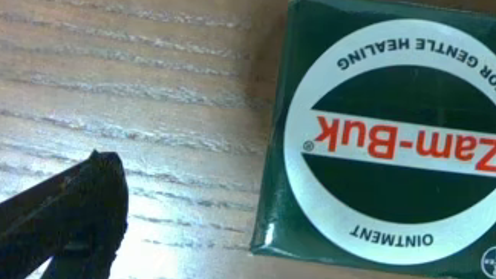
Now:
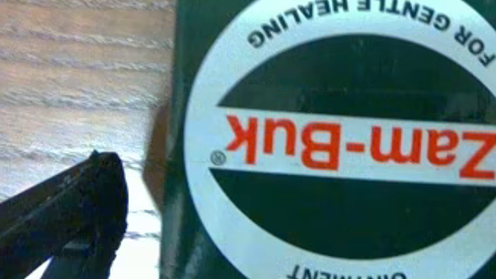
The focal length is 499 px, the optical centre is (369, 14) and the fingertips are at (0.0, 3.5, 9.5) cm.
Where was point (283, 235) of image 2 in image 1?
[350, 203]
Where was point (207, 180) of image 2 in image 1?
[299, 161]
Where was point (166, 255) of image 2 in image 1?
[261, 213]
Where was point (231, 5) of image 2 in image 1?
[327, 39]
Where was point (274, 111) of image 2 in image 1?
[352, 115]
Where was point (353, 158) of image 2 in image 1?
[403, 151]
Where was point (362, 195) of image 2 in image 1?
[407, 178]
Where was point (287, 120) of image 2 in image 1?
[360, 122]
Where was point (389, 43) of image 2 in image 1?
[435, 73]
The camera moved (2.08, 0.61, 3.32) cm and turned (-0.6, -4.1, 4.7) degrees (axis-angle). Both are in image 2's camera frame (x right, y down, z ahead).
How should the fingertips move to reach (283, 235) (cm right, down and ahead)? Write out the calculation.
In image 1: (350, 203)
Lens distortion: small
With the camera's turn undone = (350, 203) rotated by (0.6, 4.1, -4.7) degrees = (401, 197)
Parallax in x = 401 − 283 = 118 px
Pixels from centre = 401 − 369 = 32 px
Depth = (focal length × move right − pixels from centre × move ahead) ÷ parallax = (499 × 2.08 − 32 × 3.32) ÷ 118 = (1037.92 − 106.24) ÷ 118 = 931.68 ÷ 118 = 7.9 cm
Right of the camera = (x − centre x) × depth ÷ focal length = (283 − 369) × 7.9 ÷ 499 = -1.4 cm
Down from the camera = (y − centre y) × depth ÷ focal length = (235 − 14) × 7.9 ÷ 499 = 3.5 cm
Offset = (right, down, depth) − fingertips = (-1.4, 3.5, 7.9) − (0.0, 3.5, 9.5) = (-1.4, 0.0, -1.6) cm
Between the fingers? yes
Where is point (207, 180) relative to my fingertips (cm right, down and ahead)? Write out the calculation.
In image 1: (299, 161)
Lens distortion: small
With the camera's turn undone = (299, 161) rotated by (0.6, 4.1, -4.7) degrees = (347, 158)
Parallax in x = 347 − 207 = 140 px
Pixels from centre = 347 − 369 = -22 px
Depth = (focal length × move right − pixels from centre × move ahead) ÷ parallax = (499 × 2.08 − (-22) × 3.32) ÷ 140 = (1037.92 − (-73.04)) ÷ 140 = 1110.96 ÷ 140 = 7.9 cm
Right of the camera = (x − centre x) × depth ÷ focal length = (207 − 369) × 7.9 ÷ 499 = -2.6 cm
Down from the camera = (y − centre y) × depth ÷ focal length = (180 − 14) × 7.9 ÷ 499 = 2.6 cm
Offset = (right, down, depth) − fingertips = (-2.6, 2.6, 7.9) − (0.0, 3.5, 9.5) = (-2.6, -0.9, -1.6) cm
Between the fingers? maybe
